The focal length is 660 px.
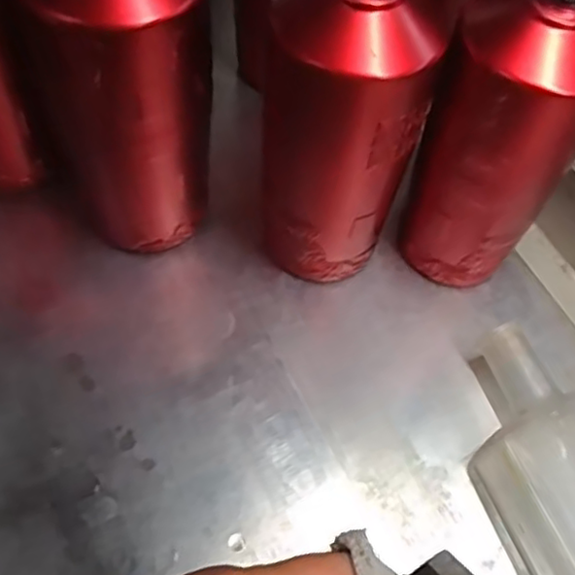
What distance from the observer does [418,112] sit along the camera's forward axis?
0.970ft

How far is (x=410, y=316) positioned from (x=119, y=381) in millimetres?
176

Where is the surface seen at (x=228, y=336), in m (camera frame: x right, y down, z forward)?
(-0.033, 0.028, 0.398)

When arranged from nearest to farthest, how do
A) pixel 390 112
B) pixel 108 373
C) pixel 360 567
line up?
1. pixel 360 567
2. pixel 390 112
3. pixel 108 373

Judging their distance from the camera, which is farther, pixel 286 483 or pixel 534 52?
pixel 286 483

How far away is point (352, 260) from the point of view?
1.322 ft

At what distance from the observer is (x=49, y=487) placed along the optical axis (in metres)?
0.35

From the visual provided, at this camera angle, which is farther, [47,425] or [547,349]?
[547,349]

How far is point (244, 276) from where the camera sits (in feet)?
1.38

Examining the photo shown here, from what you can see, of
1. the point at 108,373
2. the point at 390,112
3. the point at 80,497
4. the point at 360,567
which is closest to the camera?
the point at 360,567

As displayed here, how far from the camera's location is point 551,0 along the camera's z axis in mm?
276

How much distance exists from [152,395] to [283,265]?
0.350ft

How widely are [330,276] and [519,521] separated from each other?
174 mm

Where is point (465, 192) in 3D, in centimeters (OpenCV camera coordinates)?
(9.8, -5.2, 35.2)

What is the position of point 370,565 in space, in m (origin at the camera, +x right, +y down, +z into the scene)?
(0.030, 0.098, 0.238)

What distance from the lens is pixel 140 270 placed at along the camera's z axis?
1.369ft

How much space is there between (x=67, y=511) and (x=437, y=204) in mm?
253

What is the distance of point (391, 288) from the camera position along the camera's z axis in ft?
1.39

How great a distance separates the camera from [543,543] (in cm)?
31.7

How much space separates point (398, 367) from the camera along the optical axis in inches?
15.51

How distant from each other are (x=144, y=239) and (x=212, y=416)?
0.372 feet

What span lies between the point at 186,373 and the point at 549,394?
20.1 cm

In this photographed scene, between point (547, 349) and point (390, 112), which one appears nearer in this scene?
point (390, 112)
